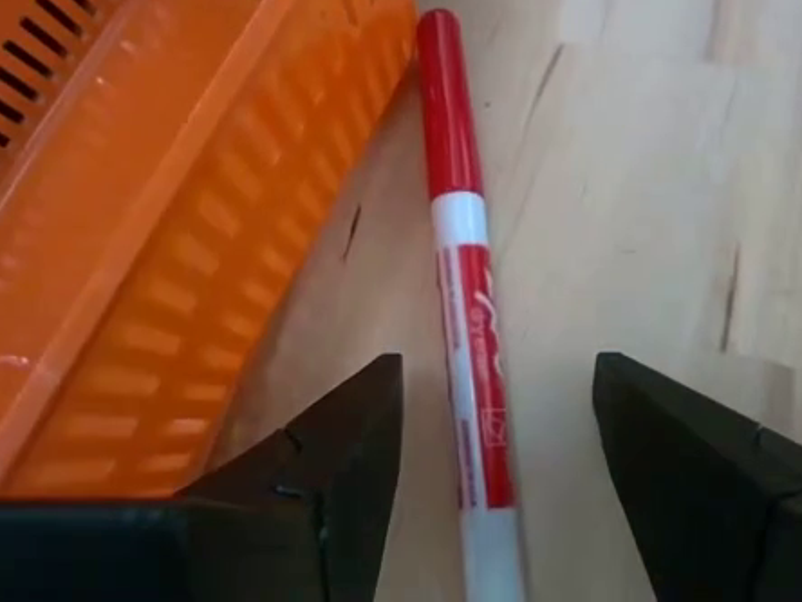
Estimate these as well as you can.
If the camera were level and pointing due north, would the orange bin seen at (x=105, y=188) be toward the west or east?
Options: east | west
west
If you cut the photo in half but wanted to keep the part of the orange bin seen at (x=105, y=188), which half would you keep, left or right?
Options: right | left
left
